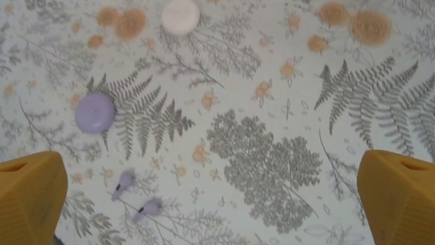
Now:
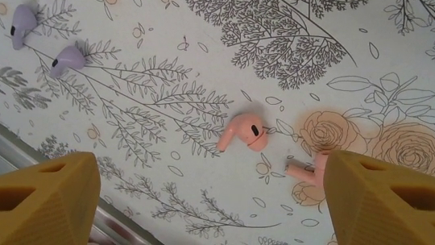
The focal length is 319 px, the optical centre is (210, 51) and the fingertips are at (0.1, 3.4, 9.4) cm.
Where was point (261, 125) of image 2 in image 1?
out of view
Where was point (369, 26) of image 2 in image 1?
[322, 195]
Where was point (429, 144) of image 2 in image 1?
out of view
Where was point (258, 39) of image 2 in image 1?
[264, 201]
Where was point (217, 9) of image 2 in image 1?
[242, 182]
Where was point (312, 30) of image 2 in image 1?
[293, 196]
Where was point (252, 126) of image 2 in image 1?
out of view
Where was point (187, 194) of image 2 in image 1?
out of view
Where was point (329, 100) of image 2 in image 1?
[306, 241]
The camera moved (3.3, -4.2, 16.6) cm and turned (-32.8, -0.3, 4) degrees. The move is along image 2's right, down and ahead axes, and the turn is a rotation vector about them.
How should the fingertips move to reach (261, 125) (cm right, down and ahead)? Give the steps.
Match in image 1: out of view, so can't triangulate
Estimated depth ≈ 17.5 cm
Right of the camera = (x - centre x) × depth / focal length = (261 - 210) × 17.5 / 319 = 2.8 cm
Down from the camera = (y - centre y) × depth / focal length = (125 - 51) × 17.5 / 319 = 4.1 cm
Offset = (right, down, depth) - fingertips = (2.8, 4.1, 17.5) - (0.1, 3.4, 9.4) = (2.7, 0.7, 8.1) cm
Between the fingers? no
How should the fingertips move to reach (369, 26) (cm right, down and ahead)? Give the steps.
Match in image 1: (322, 195)
Lens distortion: small
With the camera's turn undone = (322, 195) rotated by (32.8, 0.3, -4) degrees = (319, -4)
Disparity in x = 319 - 369 = -50 px
Pixels from centre = 319 - 210 = 109 px
Depth = (focal length × move right - pixels from centre × move ahead) / disparity = (319 × 3.3 - 109 × 16.6) / (-50) = (1052.7 - 1809.4) / (-50) = -756.7 / (-50) = 15.1 cm
Right of the camera = (x - centre x) × depth / focal length = (369 - 210) × 15.1 / 319 = 7.5 cm
Down from the camera = (y - centre y) × depth / focal length = (26 - 51) × 15.1 / 319 = -1.2 cm
Offset = (right, down, depth) - fingertips = (7.5, -1.2, 15.1) - (0.1, 3.4, 9.4) = (7.4, -4.6, 5.7) cm
Between the fingers? no
